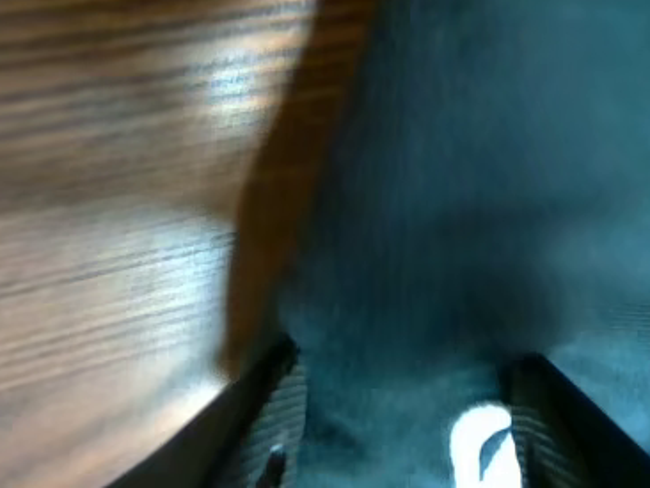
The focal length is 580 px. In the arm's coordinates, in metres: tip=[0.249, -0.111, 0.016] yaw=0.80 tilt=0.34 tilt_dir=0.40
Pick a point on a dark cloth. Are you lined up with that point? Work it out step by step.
Dark cloth: pixel (649, 192)
Spot straight below the gripper: (368, 272)
Offset right in the image ~ 0.060 m
Offset up in the image ~ 0.010 m
Image right, in the arm's axes = (cos(yaw), sin(yaw)) = (cos(0.80), sin(0.80)) = (0.697, 0.717)
Image up, in the arm's axes = (-sin(yaw), cos(yaw)) = (-0.717, 0.697)
Move = offset right * image right + offset up * image up = 0.060 * (0.697, 0.717) + 0.010 * (-0.717, 0.697) = (0.035, 0.050) m
Target = tip + move = (0.249, -0.111) + (0.035, 0.050) = (0.284, -0.061) m
Length of the move = sqrt(0.035**2 + 0.050**2) = 0.061 m
Lined up (within 0.02 m)? 0.061 >= 0.02, so no
